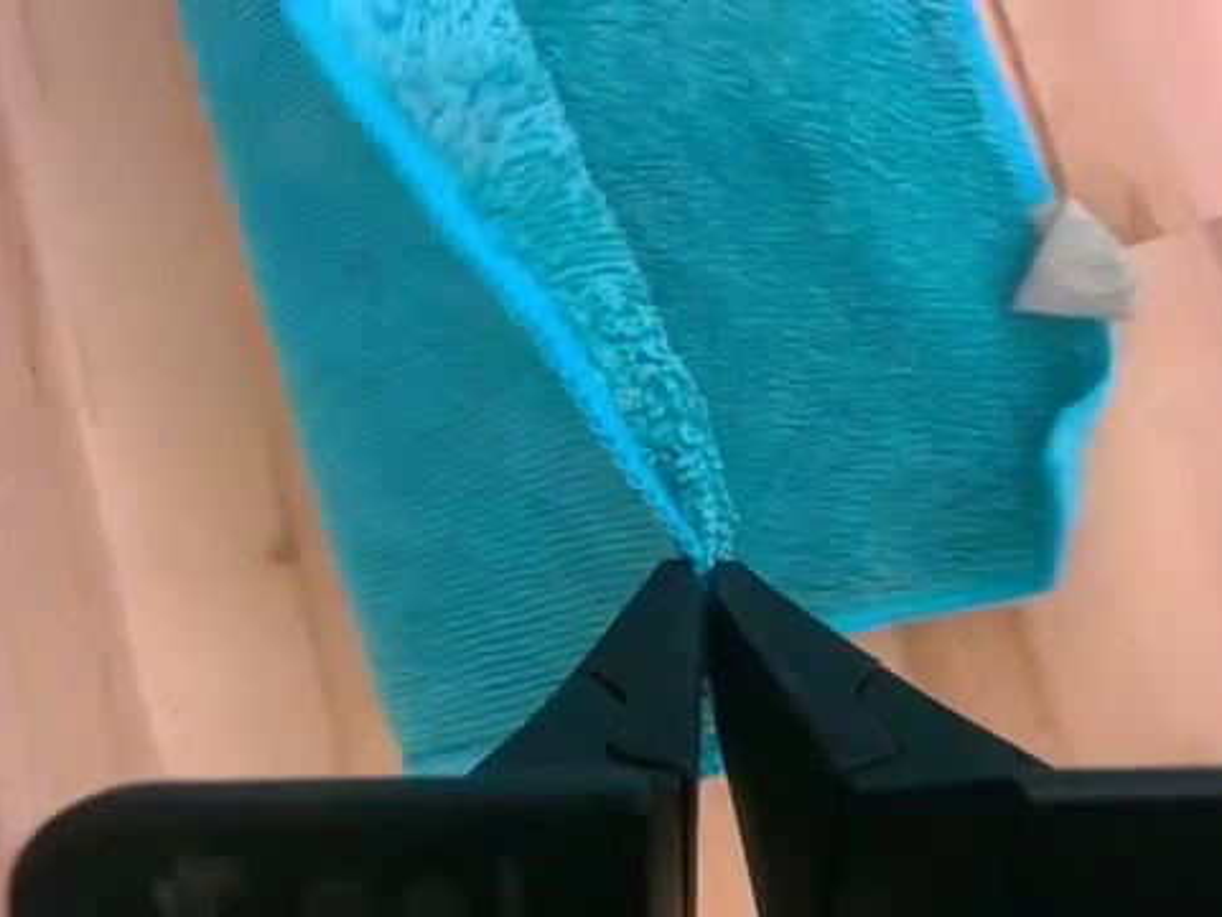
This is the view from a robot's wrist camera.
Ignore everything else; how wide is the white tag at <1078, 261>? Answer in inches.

0.8 inches

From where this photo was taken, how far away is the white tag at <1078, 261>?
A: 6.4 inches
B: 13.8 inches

A

